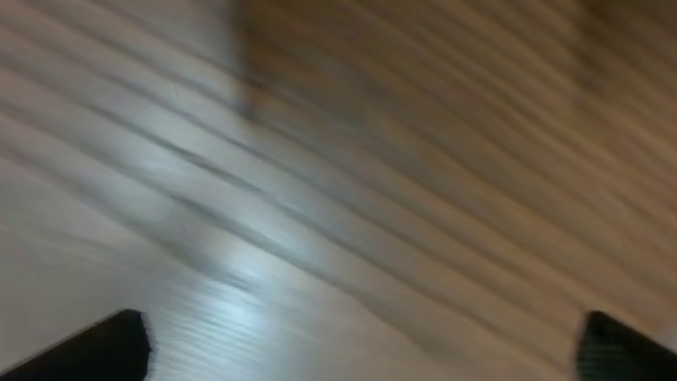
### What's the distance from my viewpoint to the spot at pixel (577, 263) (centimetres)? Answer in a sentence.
The spot at pixel (577, 263) lies at roughly 17.1 centimetres from the camera.

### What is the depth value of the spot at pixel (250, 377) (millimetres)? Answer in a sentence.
From where the picture was taken, the spot at pixel (250, 377) is about 190 millimetres away.

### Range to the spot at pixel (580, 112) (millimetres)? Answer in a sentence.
The distance from the camera to the spot at pixel (580, 112) is 144 millimetres.

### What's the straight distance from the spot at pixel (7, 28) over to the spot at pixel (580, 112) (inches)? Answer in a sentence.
distance from the spot at pixel (7, 28) to the spot at pixel (580, 112) is roughly 6.8 inches

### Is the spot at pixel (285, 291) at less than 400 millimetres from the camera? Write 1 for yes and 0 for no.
1

